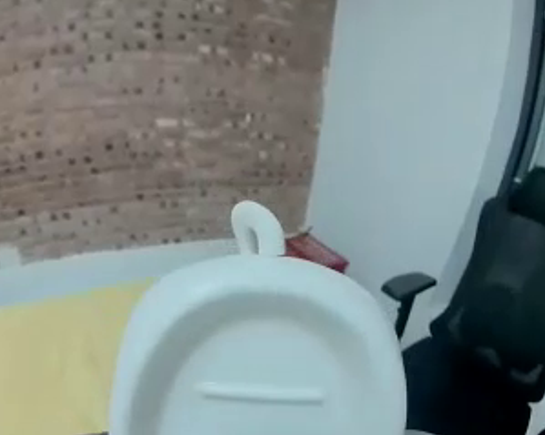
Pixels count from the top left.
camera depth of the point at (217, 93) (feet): 5.1
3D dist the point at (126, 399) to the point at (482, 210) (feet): 3.7
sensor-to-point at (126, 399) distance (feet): 0.2
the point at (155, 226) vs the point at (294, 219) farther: point at (294, 219)
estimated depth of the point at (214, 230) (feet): 5.9
